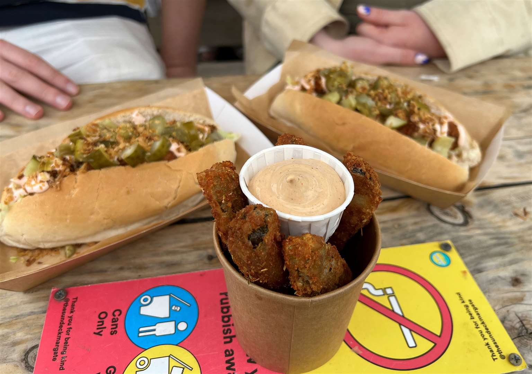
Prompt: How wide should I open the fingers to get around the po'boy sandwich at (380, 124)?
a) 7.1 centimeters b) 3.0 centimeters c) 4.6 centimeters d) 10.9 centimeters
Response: a) 7.1 centimeters

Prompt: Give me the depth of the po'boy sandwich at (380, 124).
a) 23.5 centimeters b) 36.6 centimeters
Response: b) 36.6 centimeters

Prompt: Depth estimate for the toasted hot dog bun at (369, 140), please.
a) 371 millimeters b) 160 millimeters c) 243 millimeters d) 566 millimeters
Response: a) 371 millimeters

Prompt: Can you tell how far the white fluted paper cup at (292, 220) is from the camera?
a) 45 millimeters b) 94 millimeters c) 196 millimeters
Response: c) 196 millimeters

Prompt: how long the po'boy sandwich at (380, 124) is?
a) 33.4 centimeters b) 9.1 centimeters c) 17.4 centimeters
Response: c) 17.4 centimeters

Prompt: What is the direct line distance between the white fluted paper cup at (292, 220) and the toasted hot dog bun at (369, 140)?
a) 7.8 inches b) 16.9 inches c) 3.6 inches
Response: a) 7.8 inches

